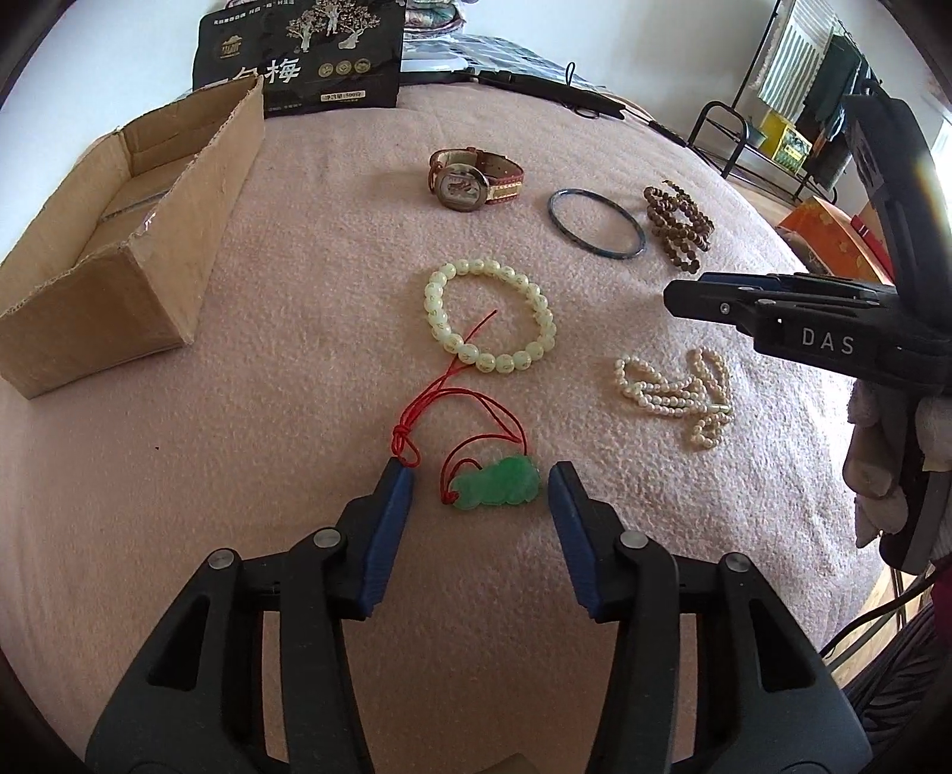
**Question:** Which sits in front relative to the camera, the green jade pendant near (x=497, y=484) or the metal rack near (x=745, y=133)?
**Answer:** The green jade pendant.

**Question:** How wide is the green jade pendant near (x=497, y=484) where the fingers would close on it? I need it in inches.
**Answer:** 0.6 inches.

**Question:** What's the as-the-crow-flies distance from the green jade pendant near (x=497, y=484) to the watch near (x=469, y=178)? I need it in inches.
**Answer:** 6.6 inches.

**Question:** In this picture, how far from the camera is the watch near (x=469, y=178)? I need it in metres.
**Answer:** 0.191 metres.

